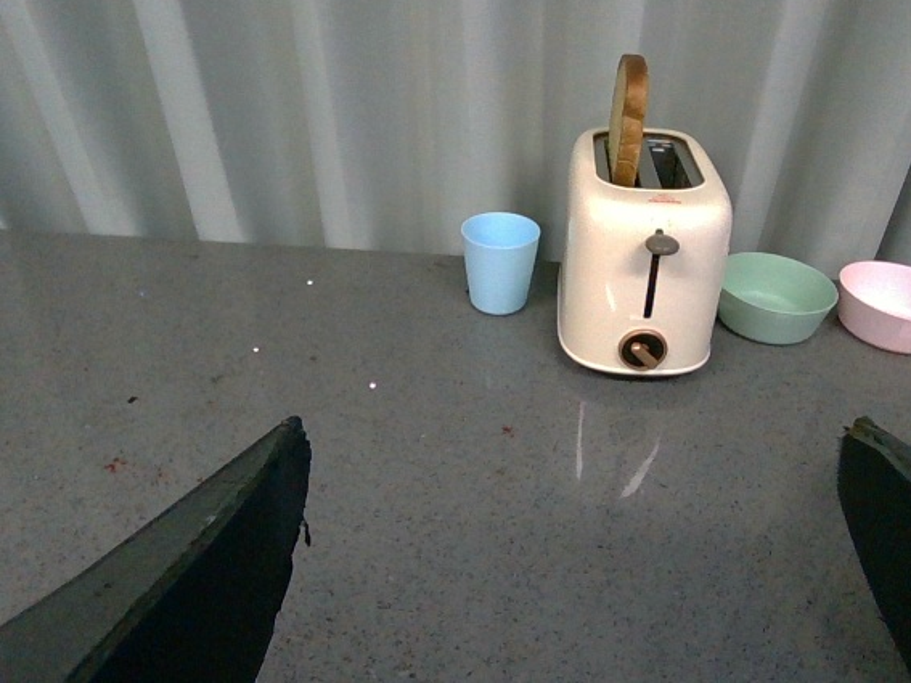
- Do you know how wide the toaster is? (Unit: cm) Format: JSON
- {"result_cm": 12.6}
